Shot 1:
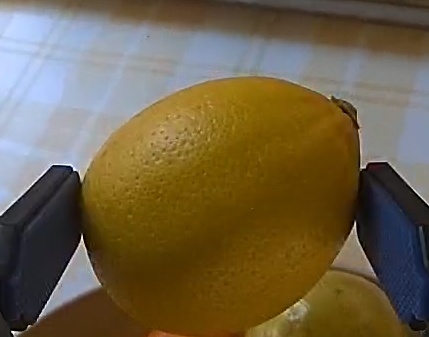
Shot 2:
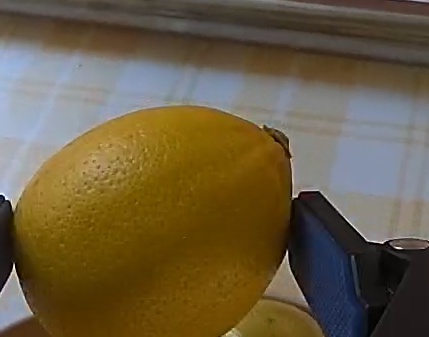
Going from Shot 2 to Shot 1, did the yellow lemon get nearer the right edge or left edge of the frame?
Right edge.
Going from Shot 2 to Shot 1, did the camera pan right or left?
Left.
